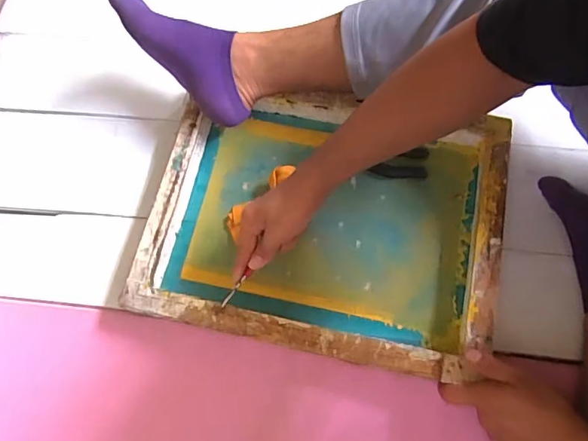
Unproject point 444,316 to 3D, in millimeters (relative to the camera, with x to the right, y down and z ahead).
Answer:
(192, 123, 577)

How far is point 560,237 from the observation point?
583 mm

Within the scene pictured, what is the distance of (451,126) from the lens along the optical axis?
18.03 inches

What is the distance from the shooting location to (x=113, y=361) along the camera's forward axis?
0.61m

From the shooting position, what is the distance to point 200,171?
682 millimetres

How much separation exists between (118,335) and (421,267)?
40.5 cm

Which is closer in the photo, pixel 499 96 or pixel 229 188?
pixel 499 96

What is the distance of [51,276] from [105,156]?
18.5 cm

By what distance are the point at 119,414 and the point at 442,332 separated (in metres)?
0.42

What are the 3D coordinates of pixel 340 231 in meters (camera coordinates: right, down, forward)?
(0.064, 0.014, 0.624)

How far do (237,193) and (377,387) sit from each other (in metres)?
0.32

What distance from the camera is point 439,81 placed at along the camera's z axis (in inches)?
16.57

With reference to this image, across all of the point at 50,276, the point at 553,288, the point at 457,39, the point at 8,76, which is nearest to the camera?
the point at 457,39

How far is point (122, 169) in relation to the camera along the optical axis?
688 millimetres

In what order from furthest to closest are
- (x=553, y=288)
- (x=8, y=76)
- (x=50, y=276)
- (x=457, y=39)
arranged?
(x=8, y=76) > (x=50, y=276) > (x=553, y=288) > (x=457, y=39)

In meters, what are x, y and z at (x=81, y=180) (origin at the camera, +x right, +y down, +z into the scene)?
(-0.310, -0.059, 0.692)

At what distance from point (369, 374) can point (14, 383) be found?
0.45 meters

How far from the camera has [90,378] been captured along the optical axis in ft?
1.98

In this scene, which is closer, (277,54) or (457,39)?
(457,39)

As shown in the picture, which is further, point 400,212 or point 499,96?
point 400,212

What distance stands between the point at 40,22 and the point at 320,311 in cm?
66.3

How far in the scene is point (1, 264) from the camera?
66.5 cm

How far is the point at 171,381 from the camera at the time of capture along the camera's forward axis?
595 millimetres
